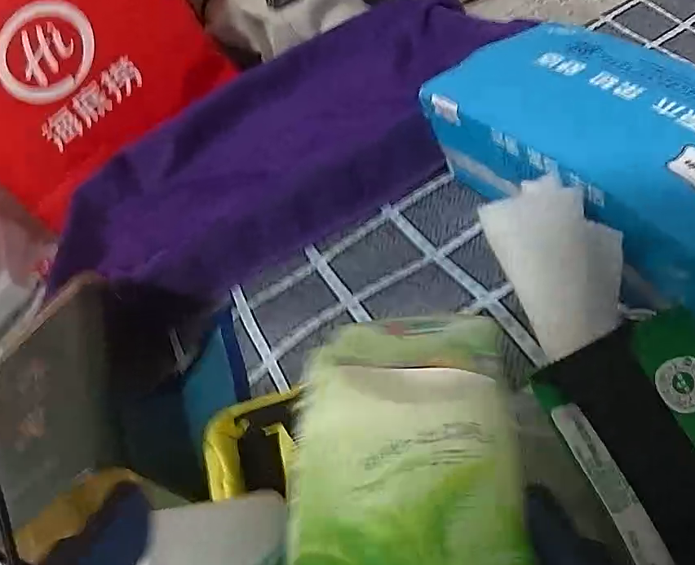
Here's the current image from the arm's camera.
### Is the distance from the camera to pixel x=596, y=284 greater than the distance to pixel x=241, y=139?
no

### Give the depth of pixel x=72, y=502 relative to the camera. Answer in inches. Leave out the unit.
5.3

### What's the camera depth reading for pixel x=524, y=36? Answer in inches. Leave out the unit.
7.8

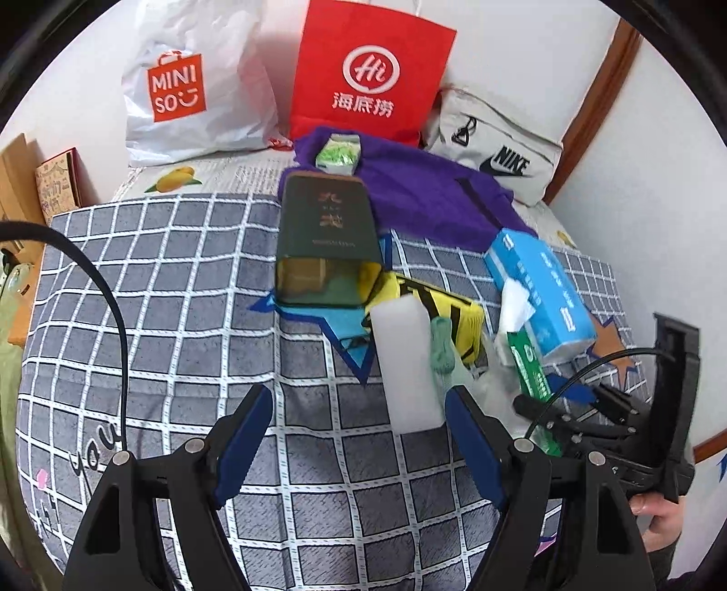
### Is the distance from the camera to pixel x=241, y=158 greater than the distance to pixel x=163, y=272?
yes

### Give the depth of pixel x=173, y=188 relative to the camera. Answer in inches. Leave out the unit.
11.1

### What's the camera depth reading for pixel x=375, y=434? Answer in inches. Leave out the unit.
7.3

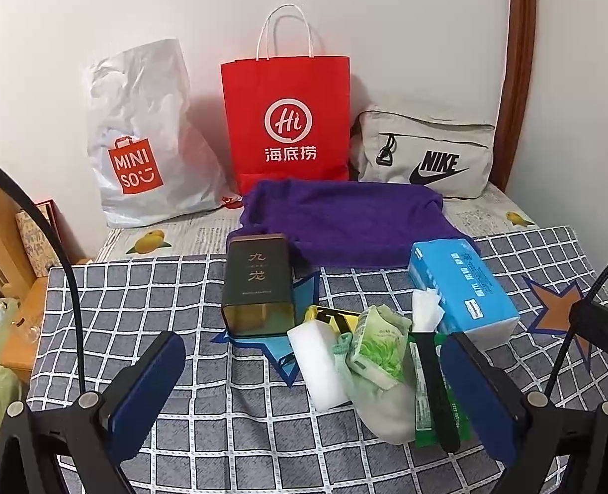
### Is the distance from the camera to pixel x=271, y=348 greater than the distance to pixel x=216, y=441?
yes

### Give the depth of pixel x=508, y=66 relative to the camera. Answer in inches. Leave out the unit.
22.8

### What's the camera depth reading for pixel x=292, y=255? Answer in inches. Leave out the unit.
16.7

